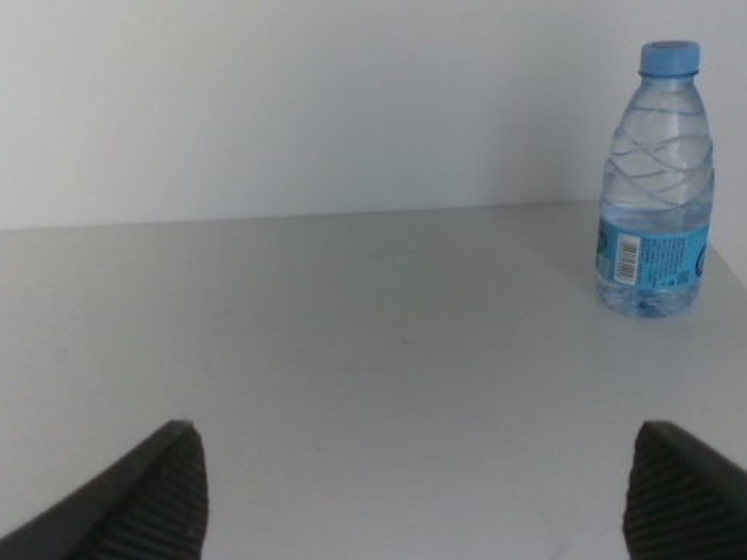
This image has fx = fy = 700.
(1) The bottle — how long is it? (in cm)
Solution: ~16 cm
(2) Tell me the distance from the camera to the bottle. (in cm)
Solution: ~41 cm
